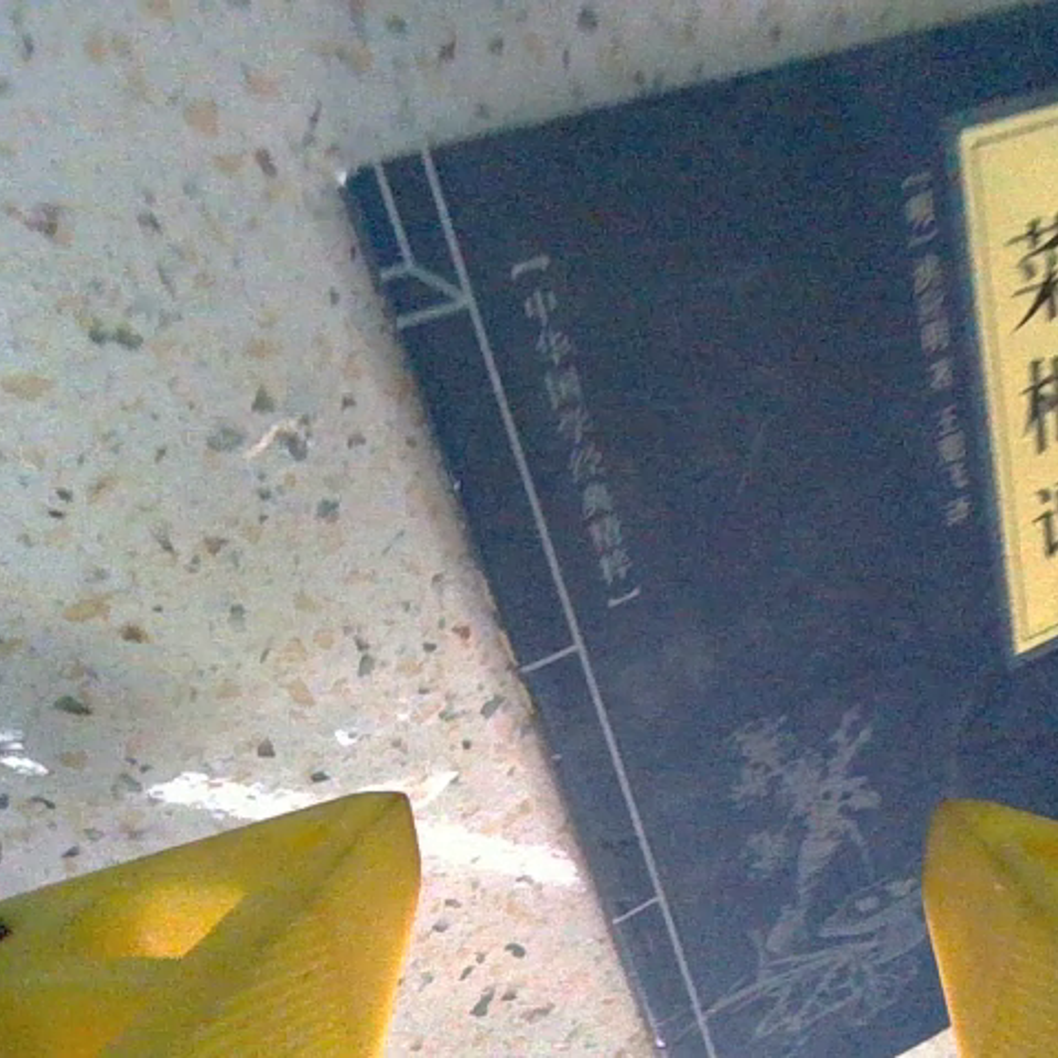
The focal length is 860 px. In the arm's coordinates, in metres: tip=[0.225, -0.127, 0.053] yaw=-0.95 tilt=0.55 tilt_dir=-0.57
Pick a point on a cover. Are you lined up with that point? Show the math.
Cover: pixel (790, 510)
Where the gripper would land: (550, 711)
Error right in the picture ≈ 0.039 m
Error up in the picture ≈ 0.025 m
Picture right, in the arm's axes = (cos(yaw), sin(yaw)) = (cos(-0.95), sin(-0.95)) = (0.582, -0.813)
Picture up, in the arm's axes = (-sin(yaw), cos(yaw)) = (0.813, 0.582)
Move = error right * picture right + error up * picture up = 0.039 * (0.582, -0.813) + 0.025 * (0.813, 0.582) = (0.043, -0.017) m
Goal = tip + move = (0.225, -0.127) + (0.043, -0.017) = (0.268, -0.144) m
Length of the move = sqrt(0.043^2 + (-0.017)^2) = 0.046 m
Lined up (within 0.02 m)? 0.046 >= 0.02, so no
